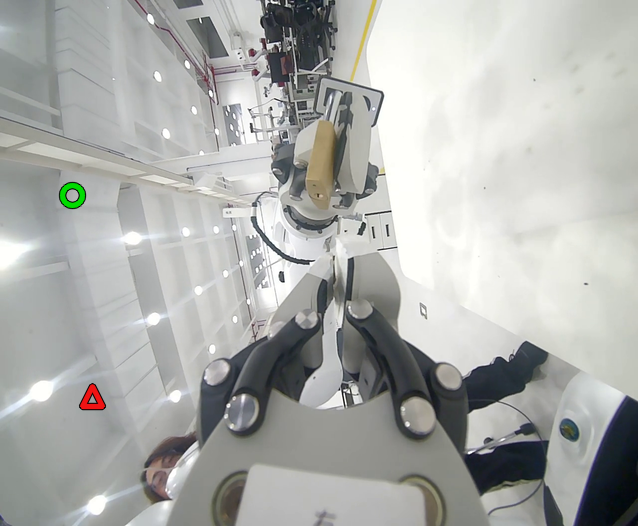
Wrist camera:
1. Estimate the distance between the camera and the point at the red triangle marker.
About 3.428 m
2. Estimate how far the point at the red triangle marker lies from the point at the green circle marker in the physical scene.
About 3.113 m
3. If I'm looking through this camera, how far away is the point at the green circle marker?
About 3.213 m
